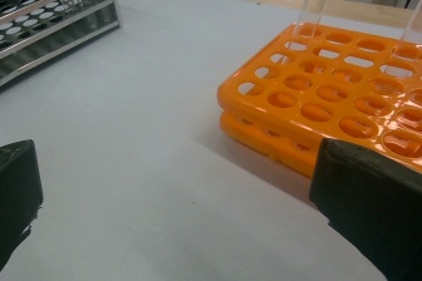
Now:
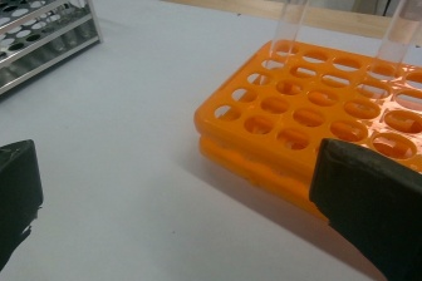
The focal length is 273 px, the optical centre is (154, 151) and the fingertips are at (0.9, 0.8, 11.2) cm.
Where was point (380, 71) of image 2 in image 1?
[404, 53]
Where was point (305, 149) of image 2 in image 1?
[329, 122]
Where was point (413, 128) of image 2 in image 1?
out of view
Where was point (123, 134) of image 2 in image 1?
[144, 112]
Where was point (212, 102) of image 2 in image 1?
[236, 78]
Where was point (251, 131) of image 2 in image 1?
[275, 104]
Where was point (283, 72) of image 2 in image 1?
[306, 52]
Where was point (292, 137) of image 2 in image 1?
[315, 110]
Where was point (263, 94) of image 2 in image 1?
[286, 72]
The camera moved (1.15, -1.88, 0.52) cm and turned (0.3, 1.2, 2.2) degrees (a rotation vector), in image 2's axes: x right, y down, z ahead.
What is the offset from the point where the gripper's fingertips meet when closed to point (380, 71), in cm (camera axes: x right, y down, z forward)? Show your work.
Same point in image 1: (404, 53)
Lens distortion: small
Corrected for the turn = (404, 53) rotated by (-0.3, -1.2, -2.2) degrees = (389, 47)
Parallax in y = 47 - 71 = -24 px
Pixels from centre = 47 - 151 = -104 px
Depth = (focal length × move down - pixels from centre × move ahead) / parallax = (273 × (-1.88) - (-104) × 0.52) / (-24) = (-513.24 - (-54.08)) / (-24) = -459.16 / (-24) = 19.1 cm
Right of the camera ≈ 16.0 cm
Down from the camera ≈ -5.7 cm
From the fingertips = (right, down, depth) - fingertips = (16.0, -5.7, 19.1) - (0.9, 0.8, 11.2) = (15.1, -6.5, 7.9) cm
Between the fingers? no
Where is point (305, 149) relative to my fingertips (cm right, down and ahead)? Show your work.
Same point in image 1: (329, 122)
Lens distortion: small
Corrected for the turn = (329, 122) rotated by (-0.3, -1.2, -2.2) degrees = (320, 117)
Parallax in y = 117 - 149 = -32 px
Pixels from centre = 117 - 151 = -34 px
Depth = (focal length × move down - pixels from centre × move ahead) / parallax = (273 × (-1.88) - (-34) × 0.52) / (-32) = (-513.24 - (-17.68)) / (-32) = -495.56 / (-32) = 15.5 cm
Right of the camera = (x - centre x) × depth / focal length = (305 - 154) × 15.5 / 273 = 8.6 cm
Down from the camera = (y - centre y) × depth / focal length = (149 - 151) × 15.5 / 273 = -0.1 cm
From the fingertips = (right, down, depth) - fingertips = (8.6, -0.1, 15.5) - (0.9, 0.8, 11.2) = (7.7, -0.9, 4.3) cm
Between the fingers? no
